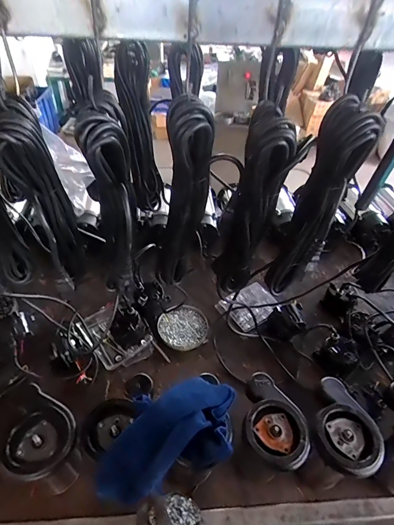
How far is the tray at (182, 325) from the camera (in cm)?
96.2
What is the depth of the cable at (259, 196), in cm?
49.8
